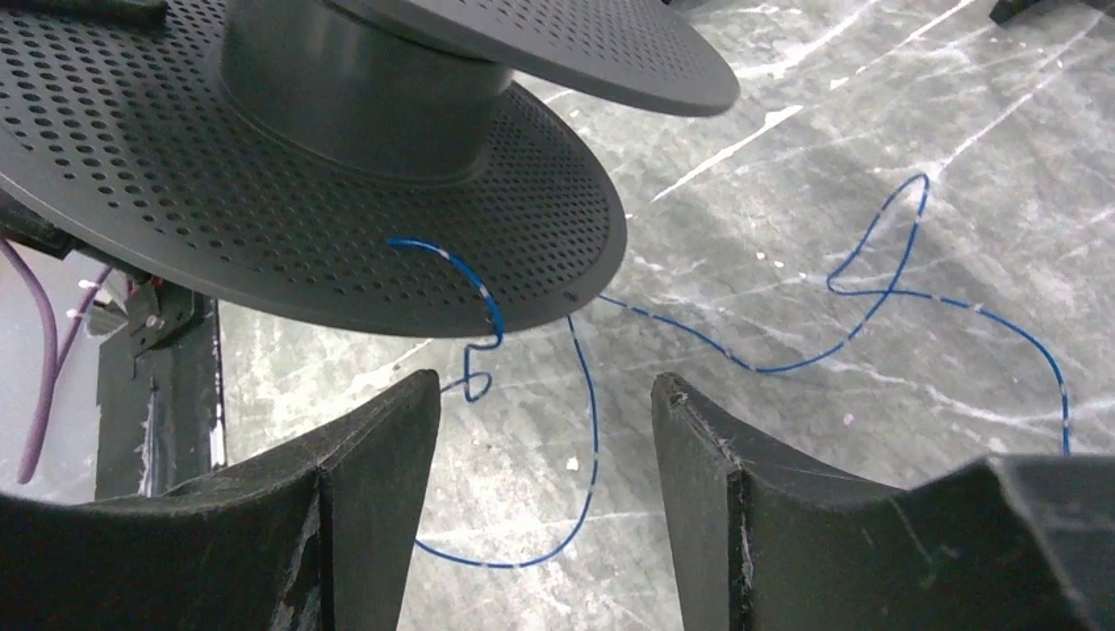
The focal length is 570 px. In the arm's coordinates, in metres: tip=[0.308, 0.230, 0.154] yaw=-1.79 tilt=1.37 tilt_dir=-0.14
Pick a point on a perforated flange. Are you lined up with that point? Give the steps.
Perforated flange: pixel (137, 163)
Going straight down, the gripper lands at: (672, 485)
Offset right in the image: about -0.062 m
Offset up in the image: about 0.032 m
Image right, in the arm's axes = (cos(yaw), sin(yaw)) = (cos(-1.79), sin(-1.79)) = (-0.217, -0.976)
Image up, in the arm's axes = (-sin(yaw), cos(yaw)) = (0.976, -0.217)
Move = offset right * image right + offset up * image up = -0.062 * (-0.217, -0.976) + 0.032 * (0.976, -0.217) = (0.045, 0.054) m
New position = tip + move = (0.308, 0.230) + (0.045, 0.054) = (0.353, 0.284) m
Length of the move = sqrt(0.045^2 + 0.054^2) = 0.070 m
Lined up (within 0.02 m)? 0.070 >= 0.02, so no
